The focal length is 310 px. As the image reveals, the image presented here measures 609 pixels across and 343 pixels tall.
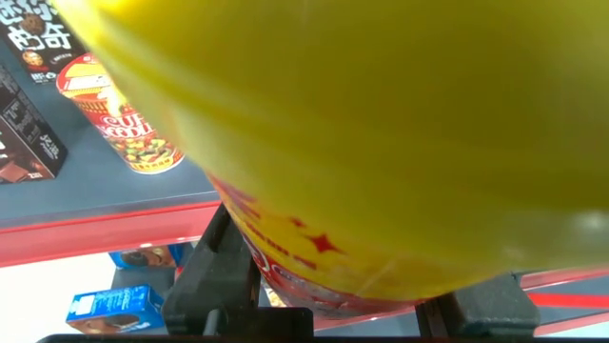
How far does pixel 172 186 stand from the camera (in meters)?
0.318

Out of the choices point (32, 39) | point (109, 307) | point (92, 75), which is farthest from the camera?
point (109, 307)

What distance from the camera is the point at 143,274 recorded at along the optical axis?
2.153ft

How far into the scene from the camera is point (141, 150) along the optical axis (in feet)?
0.985

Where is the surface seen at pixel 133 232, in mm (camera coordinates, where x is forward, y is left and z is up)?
(309, 171, -57)

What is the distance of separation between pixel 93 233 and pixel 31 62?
0.907 feet

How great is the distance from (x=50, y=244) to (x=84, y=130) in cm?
13.9

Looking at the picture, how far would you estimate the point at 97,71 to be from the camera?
0.268 m

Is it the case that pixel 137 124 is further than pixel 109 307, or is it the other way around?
pixel 109 307

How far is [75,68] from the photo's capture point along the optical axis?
0.886 ft

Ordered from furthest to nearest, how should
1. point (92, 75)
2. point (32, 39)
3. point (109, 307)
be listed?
point (109, 307) → point (32, 39) → point (92, 75)

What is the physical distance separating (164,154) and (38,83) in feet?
0.903

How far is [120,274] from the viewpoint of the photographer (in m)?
0.656

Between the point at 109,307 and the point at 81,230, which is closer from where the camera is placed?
the point at 81,230

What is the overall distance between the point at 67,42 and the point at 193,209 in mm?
298

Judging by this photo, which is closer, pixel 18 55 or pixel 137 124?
pixel 137 124

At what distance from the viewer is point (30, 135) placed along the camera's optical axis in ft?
0.971

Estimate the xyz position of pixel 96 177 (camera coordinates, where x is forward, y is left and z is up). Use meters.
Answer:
(0.324, 0.218, -0.003)

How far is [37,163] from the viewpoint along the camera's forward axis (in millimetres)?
308

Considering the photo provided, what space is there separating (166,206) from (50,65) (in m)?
0.290

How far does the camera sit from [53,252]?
0.305 meters

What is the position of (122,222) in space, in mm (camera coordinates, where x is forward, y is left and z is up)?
(303, 178, -46)

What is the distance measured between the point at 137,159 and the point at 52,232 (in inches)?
4.06
